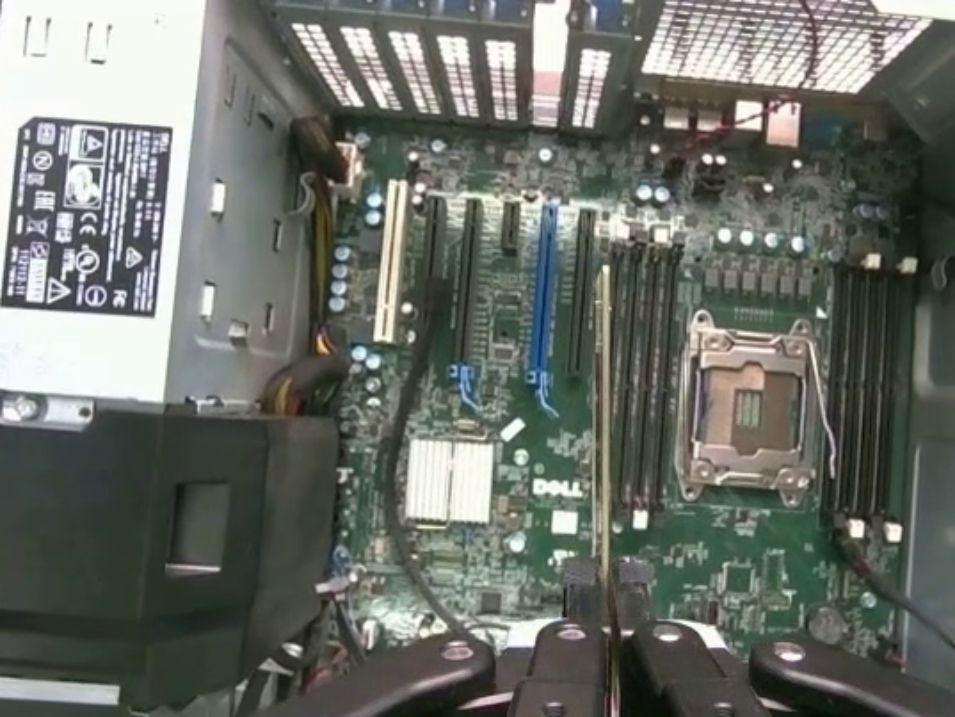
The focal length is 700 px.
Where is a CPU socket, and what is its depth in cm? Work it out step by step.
Position in the image: (744, 401)
Edges: (744, 486), (754, 332)
Size in pixels = √((754 - 744)² + (486 - 332)²) = 154 px
True size ≈ 8.4 cm
Depth = focal length × true size / size in pixels = 700 × 8.4 / 154 = 38.2 cm
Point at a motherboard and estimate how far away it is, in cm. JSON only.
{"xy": [667, 378], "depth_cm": 38.0}
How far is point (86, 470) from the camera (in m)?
0.225
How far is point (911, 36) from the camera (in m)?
0.294
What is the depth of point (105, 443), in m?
0.225
